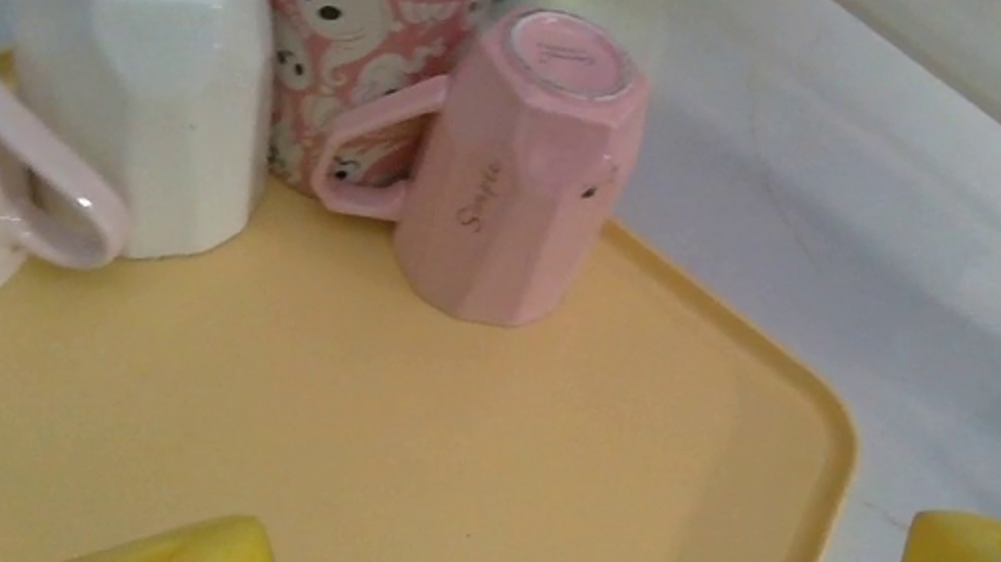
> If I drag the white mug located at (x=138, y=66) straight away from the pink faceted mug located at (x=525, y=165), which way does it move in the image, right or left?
left
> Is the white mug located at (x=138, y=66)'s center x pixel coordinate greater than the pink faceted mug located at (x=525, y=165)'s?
no
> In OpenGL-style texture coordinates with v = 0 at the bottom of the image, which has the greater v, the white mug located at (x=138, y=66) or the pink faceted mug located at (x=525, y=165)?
the white mug
